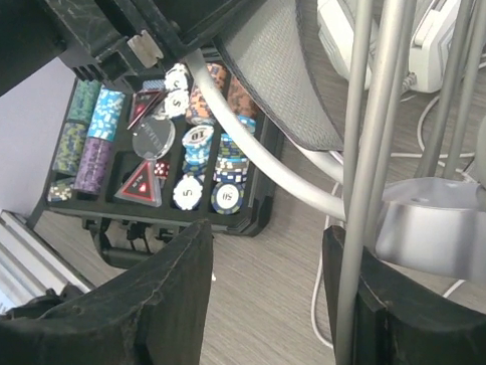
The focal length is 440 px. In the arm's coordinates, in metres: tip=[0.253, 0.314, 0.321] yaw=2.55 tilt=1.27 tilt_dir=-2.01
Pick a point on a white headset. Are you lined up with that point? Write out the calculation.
White headset: pixel (438, 0)
Going straight down, the gripper lands at: (406, 305)
Offset right in the image ~ 0.070 m
Offset up in the image ~ 0.249 m
Image right, in the arm's axes = (cos(yaw), sin(yaw)) = (cos(2.55), sin(2.55)) = (-0.830, 0.558)
Image up, in the arm's axes = (-sin(yaw), cos(yaw)) = (-0.558, -0.830)
Move = offset right * image right + offset up * image up = 0.070 * (-0.830, 0.558) + 0.249 * (-0.558, -0.830) = (-0.197, -0.168) m
Target = tip + move = (0.253, 0.314) + (-0.197, -0.168) = (0.056, 0.146) m
Length of the move = sqrt((-0.197)**2 + (-0.168)**2) = 0.259 m
Lined up (within 0.02 m)? 0.259 >= 0.02, so no
